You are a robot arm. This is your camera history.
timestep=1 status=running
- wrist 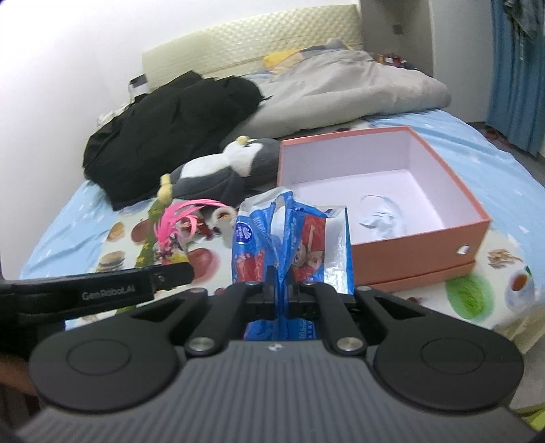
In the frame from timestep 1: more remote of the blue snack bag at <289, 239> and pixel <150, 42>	Pixel <150, 42>
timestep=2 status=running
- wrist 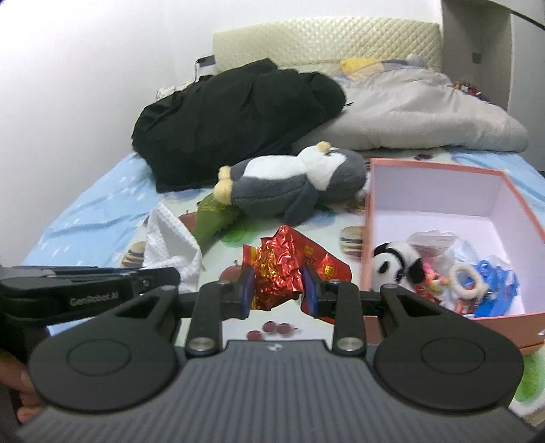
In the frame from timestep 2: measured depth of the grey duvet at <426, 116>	0.62 metres
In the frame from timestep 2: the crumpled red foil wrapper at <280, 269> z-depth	0.14 metres
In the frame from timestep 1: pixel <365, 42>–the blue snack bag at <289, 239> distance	2.16 metres
